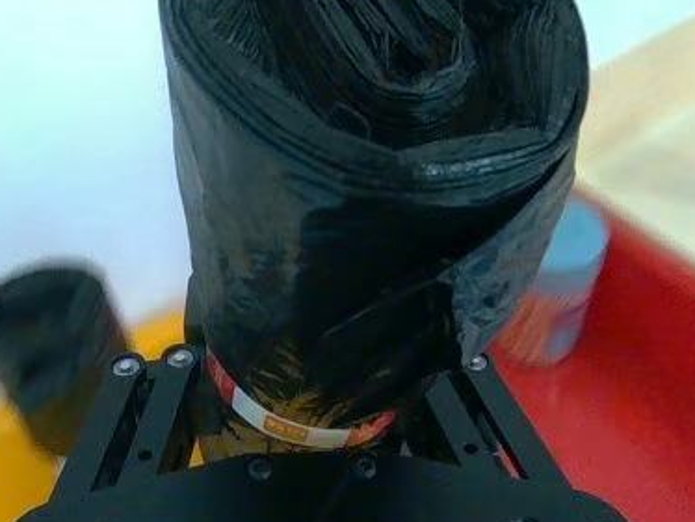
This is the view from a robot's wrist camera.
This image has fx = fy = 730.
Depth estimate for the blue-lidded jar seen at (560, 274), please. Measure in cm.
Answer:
34.5 cm
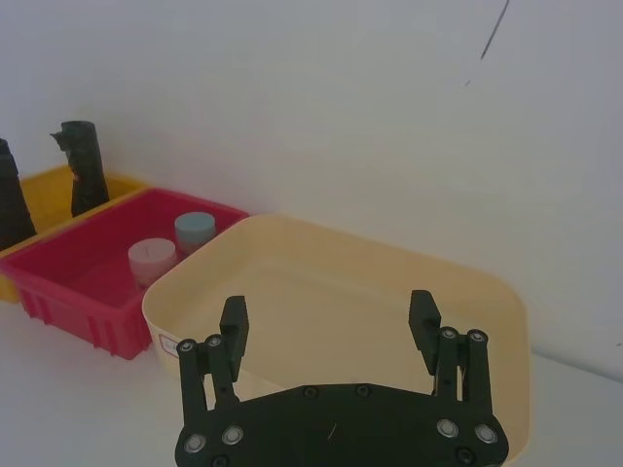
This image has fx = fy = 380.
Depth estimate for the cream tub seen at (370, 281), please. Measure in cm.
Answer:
51.2 cm
